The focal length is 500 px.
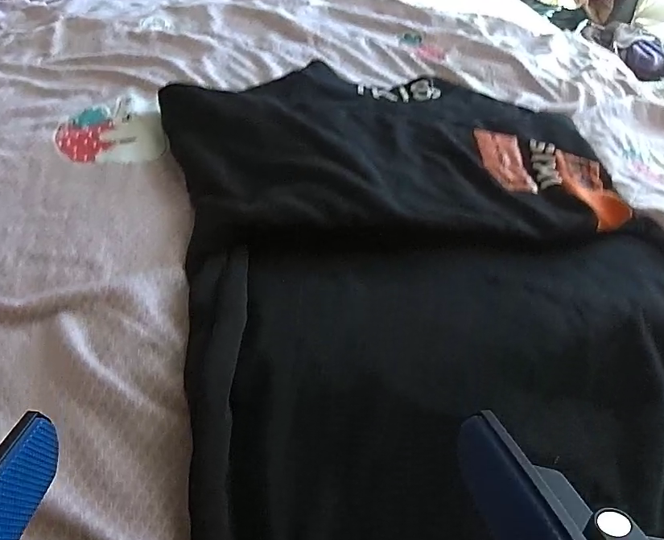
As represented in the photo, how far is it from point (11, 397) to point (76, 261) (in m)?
0.087

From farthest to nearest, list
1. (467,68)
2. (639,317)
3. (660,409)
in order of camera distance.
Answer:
(467,68) → (639,317) → (660,409)

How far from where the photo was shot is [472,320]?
25.4 centimetres

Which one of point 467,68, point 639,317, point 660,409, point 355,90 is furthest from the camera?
point 467,68

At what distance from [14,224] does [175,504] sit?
0.659 ft

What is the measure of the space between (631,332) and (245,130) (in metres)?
0.280

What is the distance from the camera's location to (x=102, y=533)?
0.151 m

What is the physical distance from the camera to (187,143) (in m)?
0.309

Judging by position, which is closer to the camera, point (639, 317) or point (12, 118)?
point (639, 317)

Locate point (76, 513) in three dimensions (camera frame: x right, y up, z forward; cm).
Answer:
(-9.4, -9.3, 15.3)

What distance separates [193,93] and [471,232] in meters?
0.213

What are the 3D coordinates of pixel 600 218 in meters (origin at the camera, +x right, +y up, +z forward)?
(0.210, 0.040, 0.342)

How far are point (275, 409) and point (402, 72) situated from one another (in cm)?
41.7

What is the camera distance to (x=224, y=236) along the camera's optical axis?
259 mm

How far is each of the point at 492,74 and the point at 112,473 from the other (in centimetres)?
55.2

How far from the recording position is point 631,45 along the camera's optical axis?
1.357 metres

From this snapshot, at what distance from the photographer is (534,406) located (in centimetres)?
22.9

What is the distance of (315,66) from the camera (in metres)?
0.416

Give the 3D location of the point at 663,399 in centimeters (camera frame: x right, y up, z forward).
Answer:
(20.6, -7.5, 24.6)

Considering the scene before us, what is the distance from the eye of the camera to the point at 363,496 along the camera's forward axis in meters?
0.185

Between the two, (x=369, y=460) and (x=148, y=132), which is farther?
(x=148, y=132)

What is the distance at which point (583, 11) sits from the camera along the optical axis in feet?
5.184
